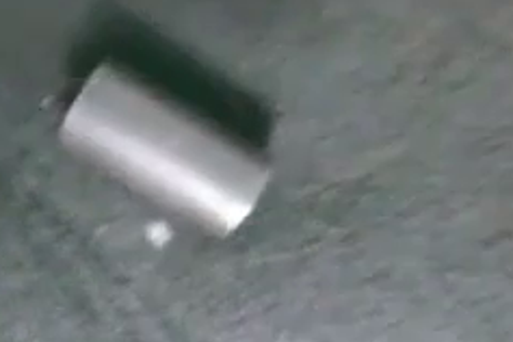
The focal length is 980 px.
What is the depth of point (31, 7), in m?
0.20
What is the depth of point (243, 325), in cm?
21.7
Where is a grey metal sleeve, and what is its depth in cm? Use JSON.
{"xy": [169, 156], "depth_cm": 19.3}
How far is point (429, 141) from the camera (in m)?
0.22
